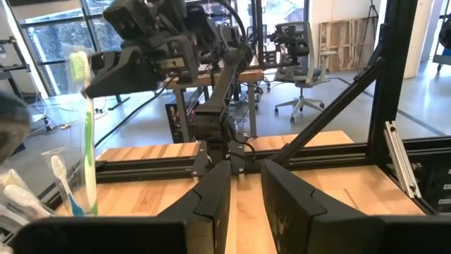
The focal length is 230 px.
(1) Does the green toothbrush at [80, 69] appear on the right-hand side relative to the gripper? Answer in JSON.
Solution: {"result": false}
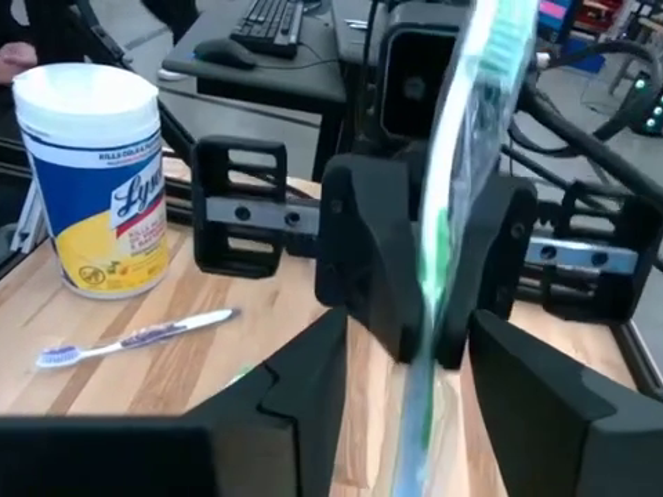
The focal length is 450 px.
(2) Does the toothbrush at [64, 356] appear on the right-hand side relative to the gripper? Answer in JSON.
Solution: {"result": false}
